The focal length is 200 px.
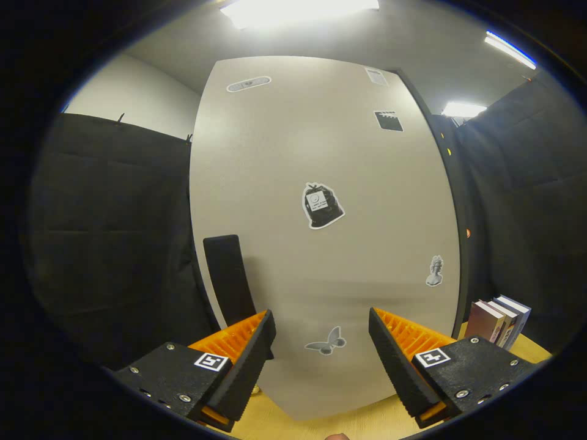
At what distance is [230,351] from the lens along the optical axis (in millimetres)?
88

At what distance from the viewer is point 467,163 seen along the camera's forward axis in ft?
2.684

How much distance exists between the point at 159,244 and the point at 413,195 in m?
1.030

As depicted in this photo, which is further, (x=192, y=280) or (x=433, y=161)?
(x=192, y=280)

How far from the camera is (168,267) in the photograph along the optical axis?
819 mm

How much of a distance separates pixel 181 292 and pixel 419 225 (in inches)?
40.22

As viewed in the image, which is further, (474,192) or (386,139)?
(474,192)

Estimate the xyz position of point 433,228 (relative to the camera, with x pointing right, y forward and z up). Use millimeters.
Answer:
(194, 230, -11)

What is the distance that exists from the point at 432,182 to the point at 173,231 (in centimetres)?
109.4

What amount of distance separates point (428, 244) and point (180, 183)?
123.6cm

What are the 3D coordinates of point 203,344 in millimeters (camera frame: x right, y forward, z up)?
(-57, 88, -83)

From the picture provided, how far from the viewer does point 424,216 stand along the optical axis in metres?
0.231

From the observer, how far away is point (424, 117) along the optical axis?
24.9 cm

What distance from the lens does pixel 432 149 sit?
24.2 centimetres

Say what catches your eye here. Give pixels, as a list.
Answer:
- small butterfly sticker (329, 344)
- cabinet door (324, 244)
- dark upright handle (229, 280)
- wooden tabletop (354, 423)

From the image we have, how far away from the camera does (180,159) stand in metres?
1.087

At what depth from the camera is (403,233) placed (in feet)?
0.749
